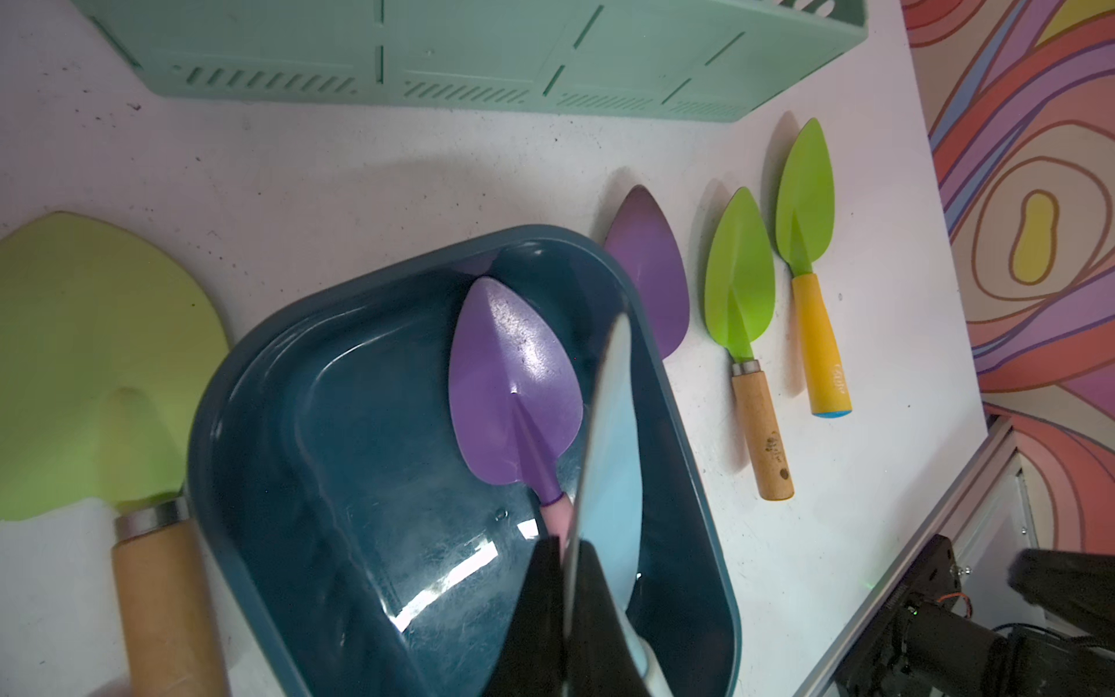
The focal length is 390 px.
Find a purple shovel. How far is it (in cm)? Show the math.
Position in the image: (640, 243)
Edges: (621, 206), (686, 330)
Apparent span = √((686 − 621)² + (330 − 206)²) = 140 px
Physical span ≈ 8.9 cm
Distance = focal length × physical span / apparent span = 390 × 8.9 / 140 = 24.8 cm
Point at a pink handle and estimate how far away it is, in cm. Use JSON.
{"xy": [555, 509], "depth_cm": 20.9}
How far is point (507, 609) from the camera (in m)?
0.21
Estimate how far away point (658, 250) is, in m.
0.24
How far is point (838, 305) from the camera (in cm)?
34.1
